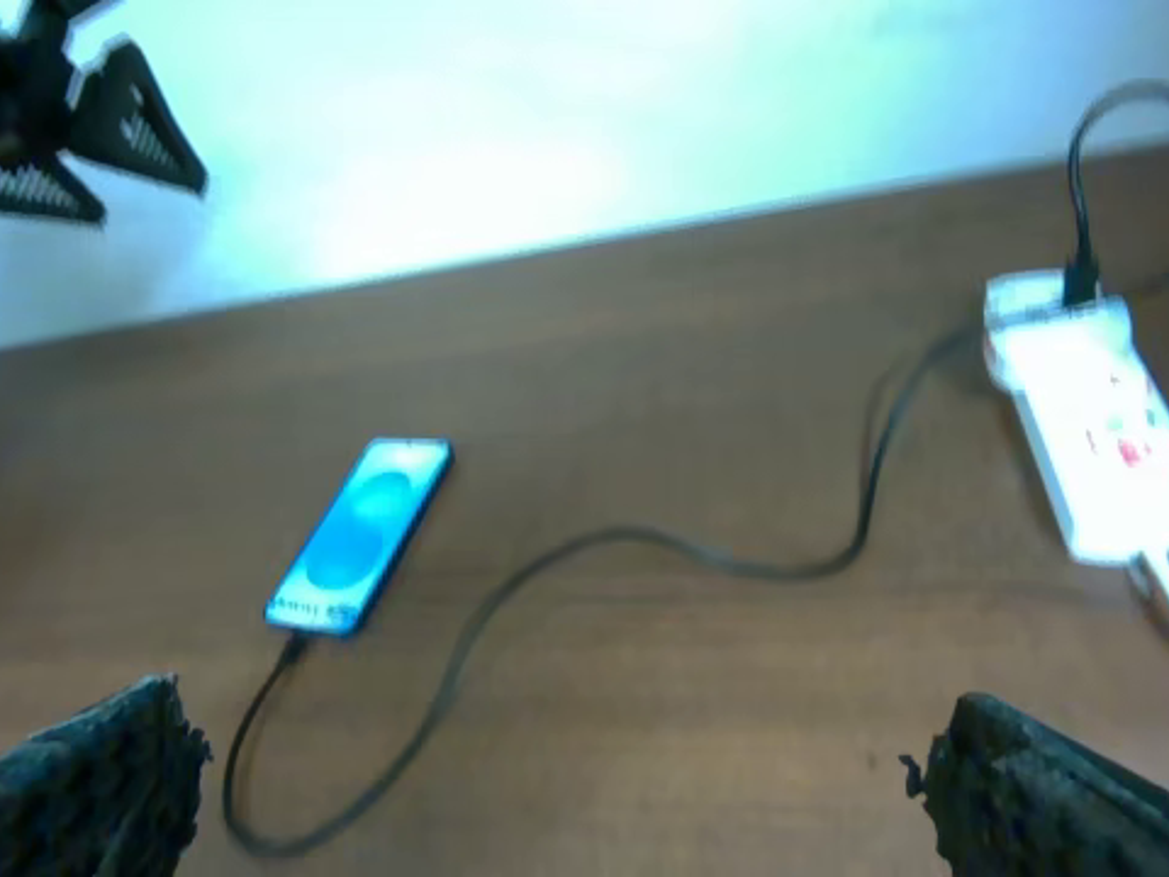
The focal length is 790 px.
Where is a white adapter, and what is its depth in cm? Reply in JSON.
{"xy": [1126, 483], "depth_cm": 38.4}
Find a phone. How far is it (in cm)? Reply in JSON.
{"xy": [342, 568], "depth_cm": 51.0}
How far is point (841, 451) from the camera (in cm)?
48.1
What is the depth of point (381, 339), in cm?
72.0
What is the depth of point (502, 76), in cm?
65.5
